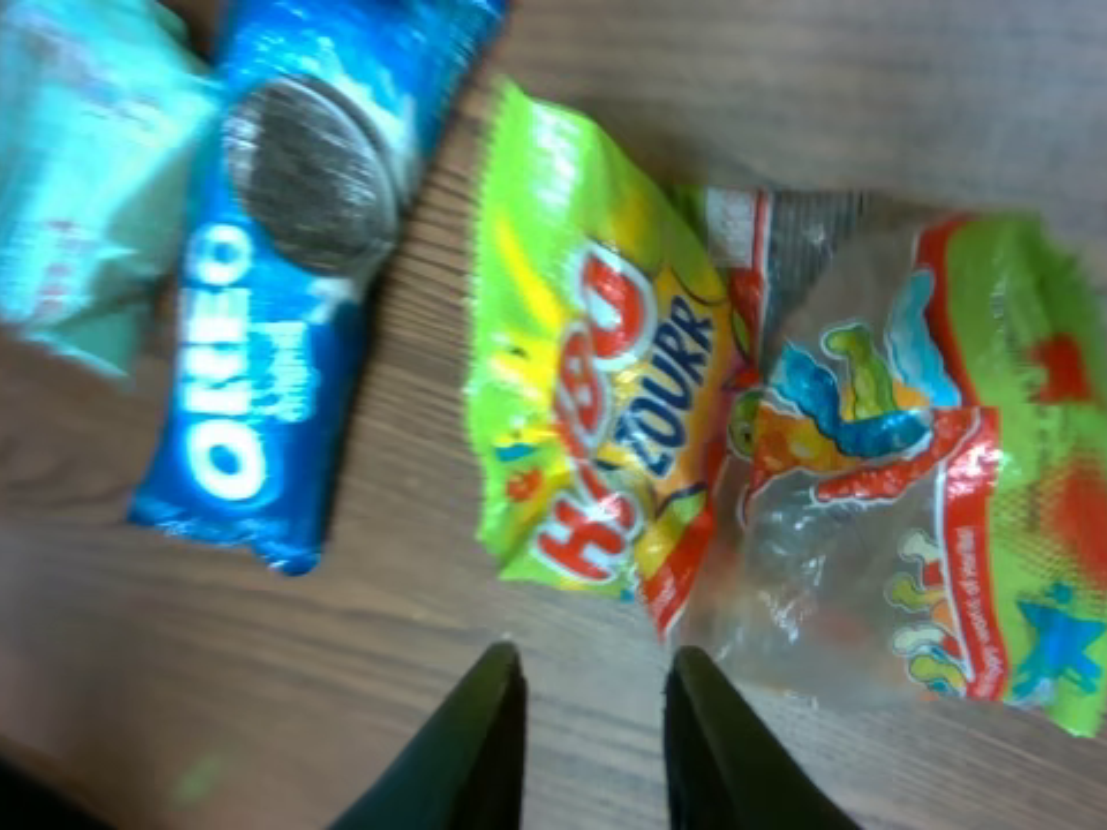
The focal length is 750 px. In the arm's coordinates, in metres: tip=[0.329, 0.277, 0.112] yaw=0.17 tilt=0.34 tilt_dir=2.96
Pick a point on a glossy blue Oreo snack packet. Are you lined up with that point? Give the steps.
Glossy blue Oreo snack packet: pixel (344, 70)
Spot straight below the gripper: (694, 484)
Offset right in the picture ≈ -0.089 m
Offset up in the picture ≈ 0.084 m
Picture right, in the arm's axes = (cos(yaw), sin(yaw)) = (cos(0.17), sin(0.17)) = (0.986, 0.169)
Picture up, in the arm's axes = (-sin(yaw), cos(yaw)) = (-0.169, 0.986)
Move = offset right × picture right + offset up × picture up = -0.089 × (0.986, 0.169) + 0.084 × (-0.169, 0.986) = (-0.102, 0.068) m
Goal = tip + move = (0.329, 0.277) + (-0.102, 0.068) = (0.227, 0.345) m
Length of the move = √((-0.102)² + 0.068²) = 0.123 m
Lined up (within 0.02 m)? 0.123 ≥ 0.02, so no
